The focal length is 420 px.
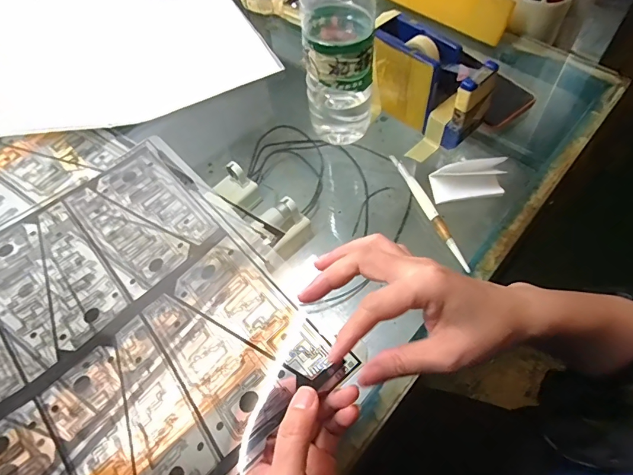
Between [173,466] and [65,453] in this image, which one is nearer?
[173,466]

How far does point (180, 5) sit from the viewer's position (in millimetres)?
613

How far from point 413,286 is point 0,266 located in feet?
1.255

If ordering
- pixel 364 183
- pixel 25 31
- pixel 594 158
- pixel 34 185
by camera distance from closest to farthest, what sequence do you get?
pixel 34 185
pixel 25 31
pixel 364 183
pixel 594 158

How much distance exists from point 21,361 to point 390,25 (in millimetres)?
456

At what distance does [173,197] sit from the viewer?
42.3 cm

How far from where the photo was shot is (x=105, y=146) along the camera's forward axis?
0.483 metres

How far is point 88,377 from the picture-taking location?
338 mm

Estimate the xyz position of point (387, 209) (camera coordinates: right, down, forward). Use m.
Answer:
(0.108, -0.040, 0.621)

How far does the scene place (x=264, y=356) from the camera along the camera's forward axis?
0.931ft

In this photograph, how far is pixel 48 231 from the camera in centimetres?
42.5

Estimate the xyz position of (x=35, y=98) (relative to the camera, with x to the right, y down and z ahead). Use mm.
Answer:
(-293, -143, 477)

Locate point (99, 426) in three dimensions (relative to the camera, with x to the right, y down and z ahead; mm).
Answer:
(-161, 142, 314)

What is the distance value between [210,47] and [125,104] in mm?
137

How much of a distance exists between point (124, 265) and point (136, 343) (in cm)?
8.2

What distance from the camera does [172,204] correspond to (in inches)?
16.48

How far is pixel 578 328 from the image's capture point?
26.7 cm

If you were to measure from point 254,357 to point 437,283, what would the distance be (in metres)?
0.134

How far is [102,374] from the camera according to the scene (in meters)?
0.337

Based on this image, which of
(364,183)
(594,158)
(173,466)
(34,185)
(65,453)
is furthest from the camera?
(594,158)

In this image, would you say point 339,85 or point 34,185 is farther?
point 34,185

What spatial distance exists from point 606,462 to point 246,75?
52.5 centimetres
